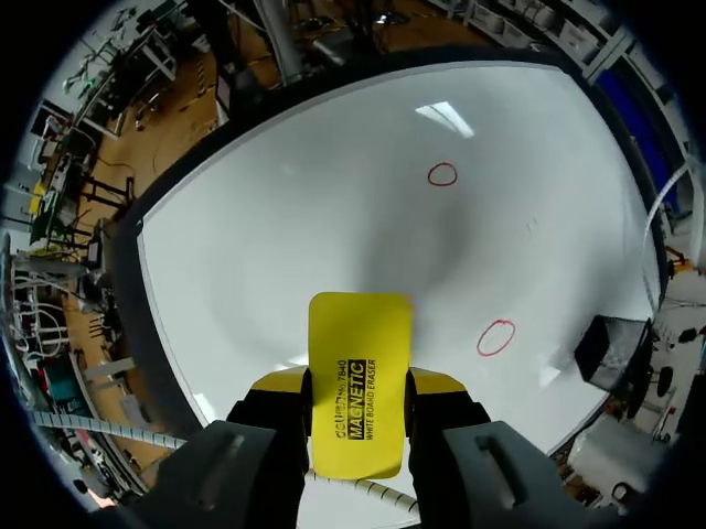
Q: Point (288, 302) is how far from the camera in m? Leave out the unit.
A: 0.205
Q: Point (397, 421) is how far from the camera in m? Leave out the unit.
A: 0.090
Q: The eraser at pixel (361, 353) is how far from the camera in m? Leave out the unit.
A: 0.097
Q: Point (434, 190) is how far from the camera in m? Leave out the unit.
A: 0.204
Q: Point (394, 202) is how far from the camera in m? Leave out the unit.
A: 0.205
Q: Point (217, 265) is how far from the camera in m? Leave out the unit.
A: 0.212
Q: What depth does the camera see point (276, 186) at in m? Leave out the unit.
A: 0.213
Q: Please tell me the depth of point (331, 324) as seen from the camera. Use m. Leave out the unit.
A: 0.099
